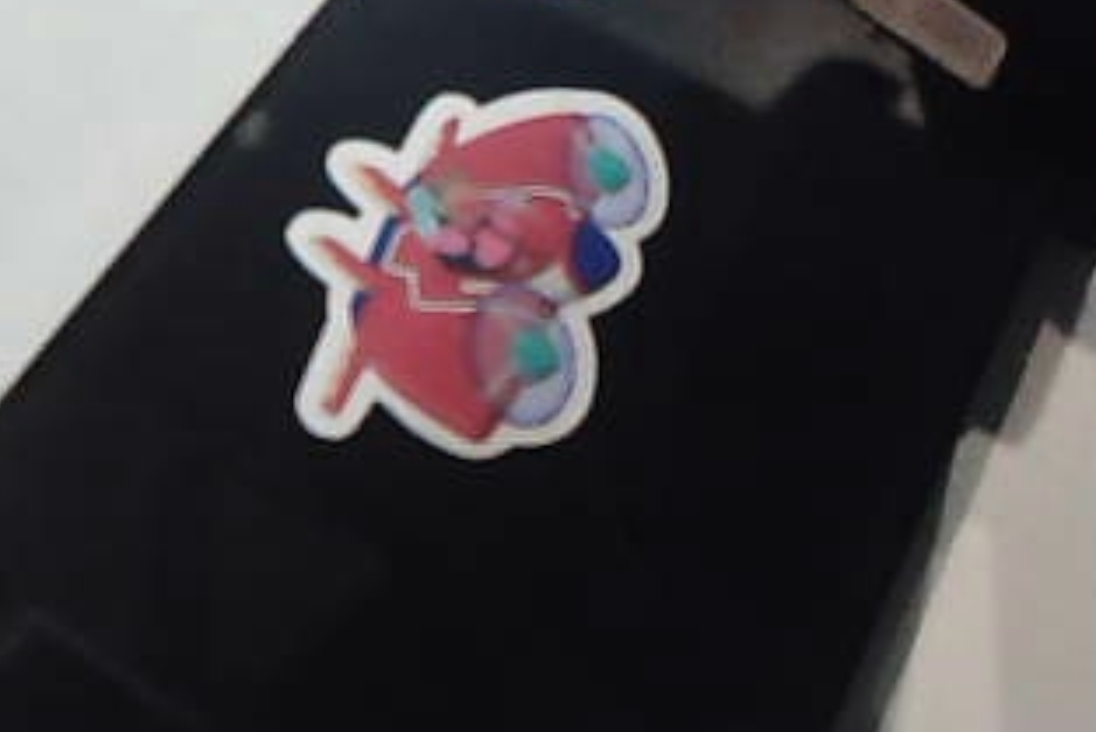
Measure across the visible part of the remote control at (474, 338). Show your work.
Physical span ≈ 8.7 cm
Endpoints: (220, 134), (894, 676)
Apparent span = √((894 − 220)² + (676 − 134)²) = 865 px
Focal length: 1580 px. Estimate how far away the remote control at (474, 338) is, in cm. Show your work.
Distance from the camera = focal length × physical span / apparent span = 1580 × 8.7 / 865 = 15.9 cm
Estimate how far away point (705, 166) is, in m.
0.173
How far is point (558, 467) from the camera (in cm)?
15.5
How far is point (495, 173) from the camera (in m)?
0.165
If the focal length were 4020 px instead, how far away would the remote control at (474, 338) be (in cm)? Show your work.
Distance from the camera = focal length × physical span / apparent span = 4020 × 8.7 / 865 = 40.4 cm
